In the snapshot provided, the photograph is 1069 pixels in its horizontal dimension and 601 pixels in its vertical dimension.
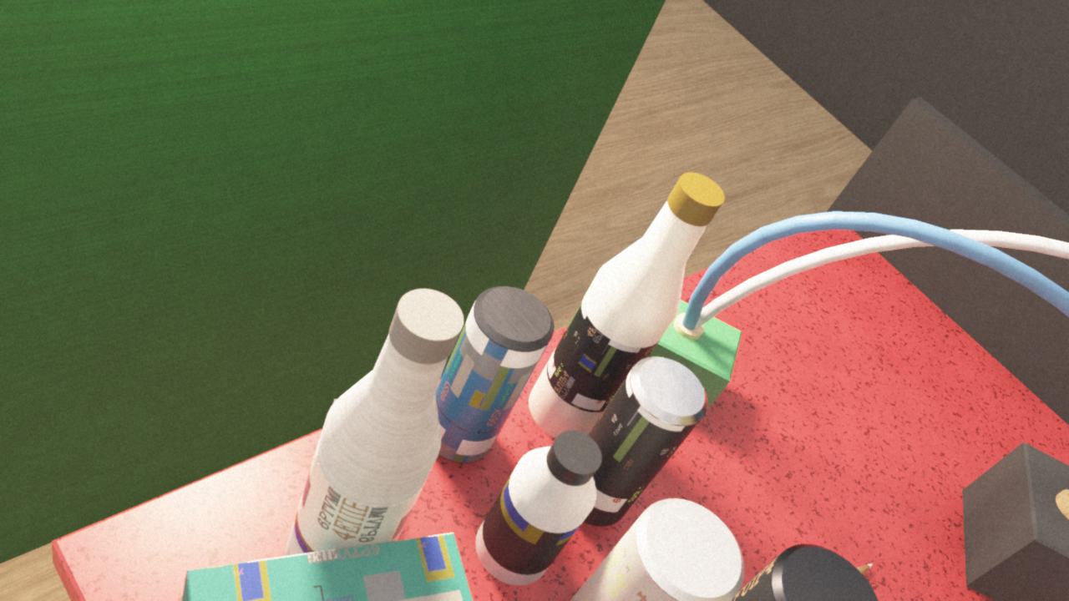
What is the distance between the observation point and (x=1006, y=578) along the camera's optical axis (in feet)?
2.281

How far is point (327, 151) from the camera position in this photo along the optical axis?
96.0 cm

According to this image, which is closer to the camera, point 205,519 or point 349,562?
point 349,562

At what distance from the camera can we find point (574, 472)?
51.1 centimetres

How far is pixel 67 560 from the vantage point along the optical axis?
0.499 m

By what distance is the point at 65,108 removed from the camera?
28.53 inches

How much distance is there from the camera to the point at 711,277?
648 mm

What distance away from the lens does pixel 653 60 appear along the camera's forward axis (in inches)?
105.83

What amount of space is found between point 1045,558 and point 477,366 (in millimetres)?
457

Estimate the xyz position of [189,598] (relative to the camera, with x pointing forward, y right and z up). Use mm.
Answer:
(432, -166, -143)

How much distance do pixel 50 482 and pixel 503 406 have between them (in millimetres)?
765

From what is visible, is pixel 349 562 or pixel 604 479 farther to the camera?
pixel 604 479

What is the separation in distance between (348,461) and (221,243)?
594mm

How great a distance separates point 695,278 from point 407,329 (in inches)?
20.68

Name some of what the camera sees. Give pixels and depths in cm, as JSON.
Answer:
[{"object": "can", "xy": [642, 432], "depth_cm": 55.6}]

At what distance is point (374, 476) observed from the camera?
17.23 inches

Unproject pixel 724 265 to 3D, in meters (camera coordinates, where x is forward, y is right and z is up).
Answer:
(0.633, 0.134, 0.024)

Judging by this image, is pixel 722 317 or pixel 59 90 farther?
pixel 722 317
